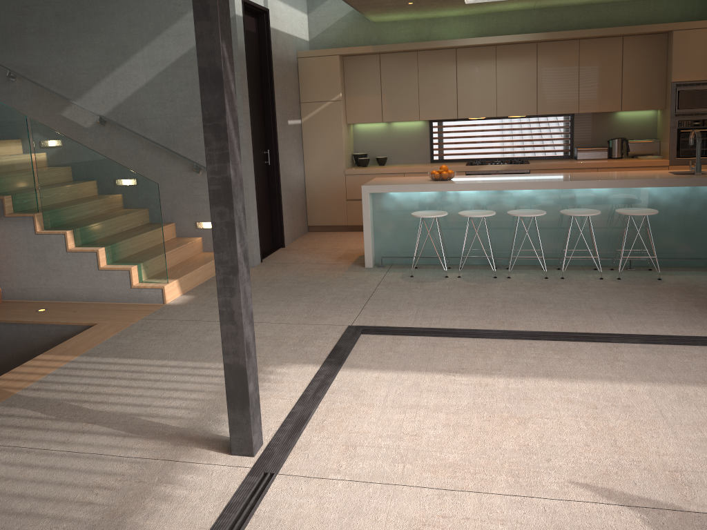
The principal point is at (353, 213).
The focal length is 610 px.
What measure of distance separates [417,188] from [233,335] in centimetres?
378

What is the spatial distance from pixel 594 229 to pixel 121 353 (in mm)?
4583

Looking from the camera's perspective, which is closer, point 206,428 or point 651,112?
point 206,428

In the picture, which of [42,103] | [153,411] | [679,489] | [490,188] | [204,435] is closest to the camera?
[679,489]

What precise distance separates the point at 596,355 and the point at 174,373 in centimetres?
281

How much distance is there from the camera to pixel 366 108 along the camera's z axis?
864 centimetres

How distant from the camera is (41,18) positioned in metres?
7.03

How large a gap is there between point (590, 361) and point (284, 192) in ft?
15.9

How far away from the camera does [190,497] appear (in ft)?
8.86

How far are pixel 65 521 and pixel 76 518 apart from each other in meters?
0.04

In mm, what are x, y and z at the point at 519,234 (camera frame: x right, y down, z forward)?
(1737, 214, 6381)

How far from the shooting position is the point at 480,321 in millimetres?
4779

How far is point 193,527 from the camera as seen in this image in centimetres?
250

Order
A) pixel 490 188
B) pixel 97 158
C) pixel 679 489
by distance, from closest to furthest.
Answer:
1. pixel 679 489
2. pixel 97 158
3. pixel 490 188

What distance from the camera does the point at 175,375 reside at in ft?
13.2

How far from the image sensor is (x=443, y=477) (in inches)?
110

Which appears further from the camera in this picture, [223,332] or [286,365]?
[286,365]

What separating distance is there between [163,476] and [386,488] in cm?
105

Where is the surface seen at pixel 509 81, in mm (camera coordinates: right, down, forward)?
(2081, -1775, 8156)

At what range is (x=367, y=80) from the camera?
8568mm

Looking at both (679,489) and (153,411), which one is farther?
(153,411)

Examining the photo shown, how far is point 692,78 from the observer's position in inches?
294

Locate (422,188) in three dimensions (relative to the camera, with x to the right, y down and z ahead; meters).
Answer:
(0.72, -0.26, 6.36)
